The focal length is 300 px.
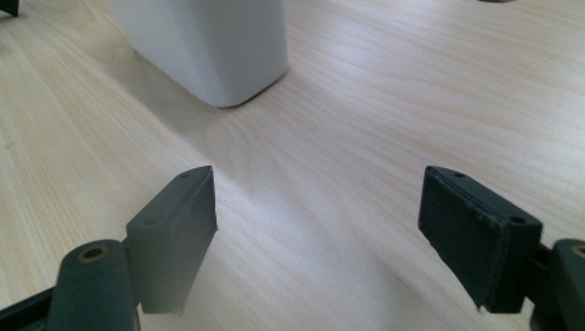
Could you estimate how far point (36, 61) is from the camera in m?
0.261

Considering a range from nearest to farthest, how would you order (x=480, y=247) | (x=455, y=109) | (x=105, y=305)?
(x=105, y=305), (x=480, y=247), (x=455, y=109)

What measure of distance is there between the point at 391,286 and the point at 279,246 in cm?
5.1

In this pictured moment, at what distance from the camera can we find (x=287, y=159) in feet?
0.553

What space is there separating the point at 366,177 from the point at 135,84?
7.18 inches

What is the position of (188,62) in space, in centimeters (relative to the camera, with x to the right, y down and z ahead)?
(-6.0, -5.9, 17.2)

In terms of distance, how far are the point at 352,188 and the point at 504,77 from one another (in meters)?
0.132

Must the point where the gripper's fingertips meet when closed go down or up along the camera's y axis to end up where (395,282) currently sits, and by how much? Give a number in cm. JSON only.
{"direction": "down", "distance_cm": 4.2}

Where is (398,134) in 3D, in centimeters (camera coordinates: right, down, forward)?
(6.1, -1.8, 17.2)

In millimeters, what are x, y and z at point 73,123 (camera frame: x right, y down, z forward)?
(-150, -29, 205)

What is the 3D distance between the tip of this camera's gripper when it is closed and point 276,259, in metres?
0.045

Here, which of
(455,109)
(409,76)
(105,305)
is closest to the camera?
(105,305)

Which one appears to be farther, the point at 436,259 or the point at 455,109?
the point at 455,109

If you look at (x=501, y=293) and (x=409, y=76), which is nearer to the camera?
(x=501, y=293)

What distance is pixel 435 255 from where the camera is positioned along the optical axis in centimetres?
13.0

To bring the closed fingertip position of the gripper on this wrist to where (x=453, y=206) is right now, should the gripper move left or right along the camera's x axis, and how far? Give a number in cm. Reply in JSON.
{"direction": "right", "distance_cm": 3.4}

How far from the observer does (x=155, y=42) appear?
192mm

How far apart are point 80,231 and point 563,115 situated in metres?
0.270

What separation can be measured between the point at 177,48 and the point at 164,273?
14.1cm

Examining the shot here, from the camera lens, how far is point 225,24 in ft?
0.504

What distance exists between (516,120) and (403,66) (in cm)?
7.6

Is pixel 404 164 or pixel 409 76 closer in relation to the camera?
pixel 404 164

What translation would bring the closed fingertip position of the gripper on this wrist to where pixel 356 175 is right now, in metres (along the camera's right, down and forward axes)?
(0.025, -0.001, 0.046)

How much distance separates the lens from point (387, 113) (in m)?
0.182

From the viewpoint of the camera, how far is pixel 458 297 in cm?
11.9

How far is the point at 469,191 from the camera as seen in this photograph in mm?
78

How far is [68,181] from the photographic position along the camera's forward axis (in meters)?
0.173
